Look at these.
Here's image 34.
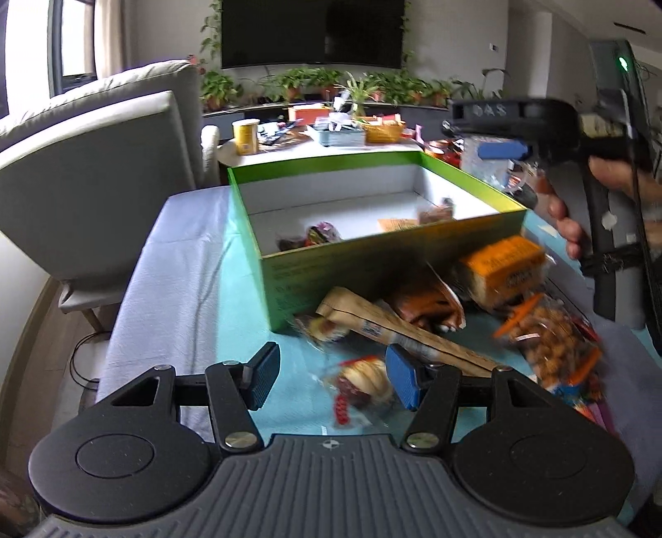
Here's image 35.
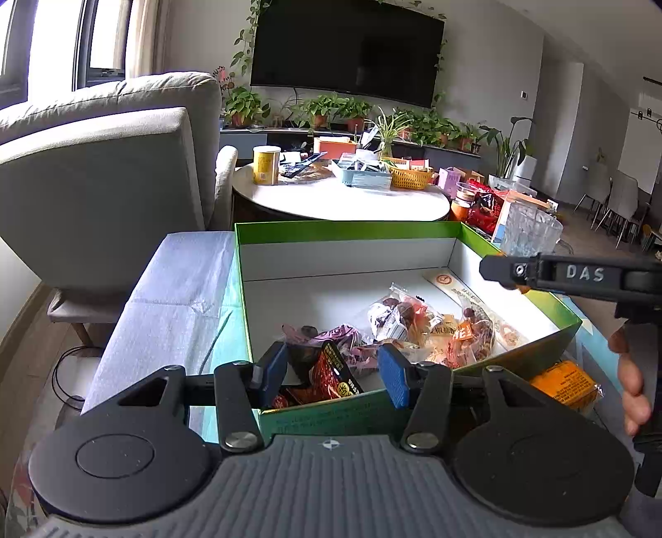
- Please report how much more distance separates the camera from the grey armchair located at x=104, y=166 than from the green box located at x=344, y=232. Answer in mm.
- about 58 millimetres
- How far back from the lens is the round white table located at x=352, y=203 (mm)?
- about 869 millimetres
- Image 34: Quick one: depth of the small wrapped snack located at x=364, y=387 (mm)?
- about 180 millimetres
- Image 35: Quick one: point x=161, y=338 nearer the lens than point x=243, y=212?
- yes
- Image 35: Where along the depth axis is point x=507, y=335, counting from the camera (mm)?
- about 280 millimetres
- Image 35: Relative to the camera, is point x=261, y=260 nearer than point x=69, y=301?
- yes
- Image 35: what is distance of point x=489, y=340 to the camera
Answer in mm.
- about 229 millimetres
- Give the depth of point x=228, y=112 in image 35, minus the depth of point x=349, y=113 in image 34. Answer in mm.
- 768 millimetres
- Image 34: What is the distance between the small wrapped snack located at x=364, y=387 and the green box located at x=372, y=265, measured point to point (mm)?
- about 95 millimetres
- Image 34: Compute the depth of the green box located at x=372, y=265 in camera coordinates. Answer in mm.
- about 236 millimetres
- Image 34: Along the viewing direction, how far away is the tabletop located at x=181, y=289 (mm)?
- about 276 millimetres
